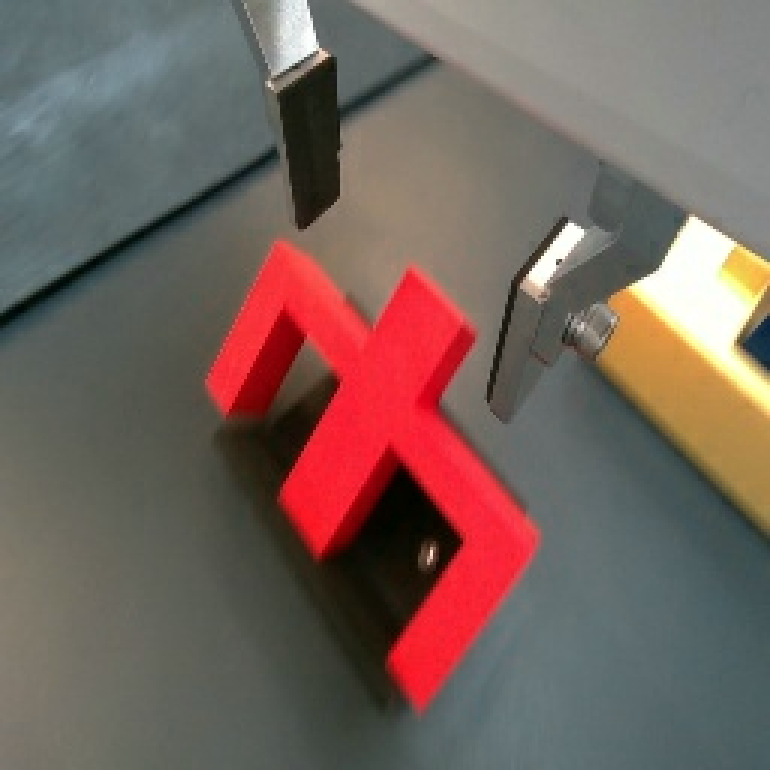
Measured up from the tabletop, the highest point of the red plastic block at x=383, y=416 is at 91 mm.
